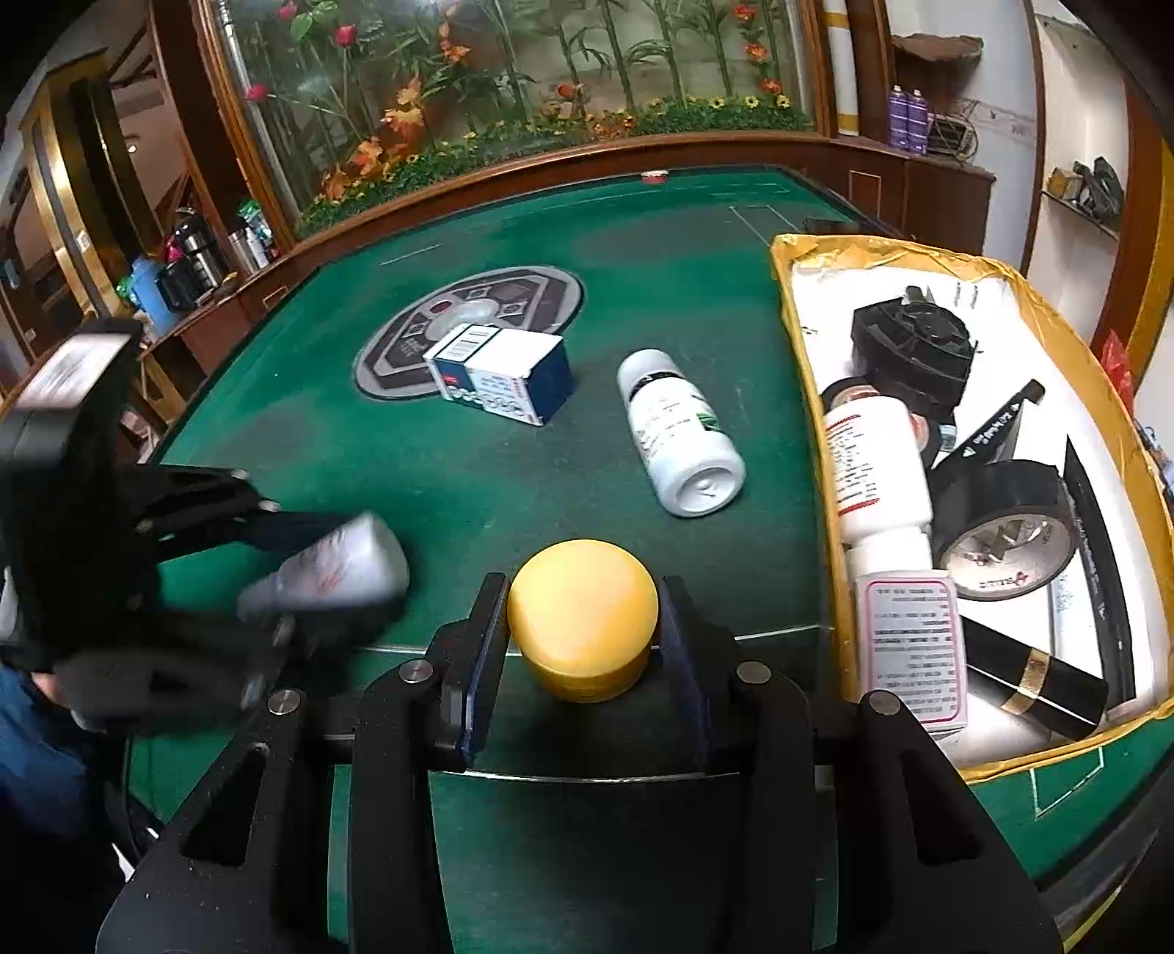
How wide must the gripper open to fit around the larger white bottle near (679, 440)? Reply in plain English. The larger white bottle near (679, 440) is roughly 3.3 cm across.
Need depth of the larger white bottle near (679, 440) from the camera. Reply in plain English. From where the picture was taken, the larger white bottle near (679, 440) is about 15.9 cm away.
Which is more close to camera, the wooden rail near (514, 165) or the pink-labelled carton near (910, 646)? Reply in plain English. Of the two, the wooden rail near (514, 165) and the pink-labelled carton near (910, 646), the one nearest the camera is the pink-labelled carton.
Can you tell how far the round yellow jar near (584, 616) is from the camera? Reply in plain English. The range from the camera to the round yellow jar near (584, 616) is 11.0 cm.
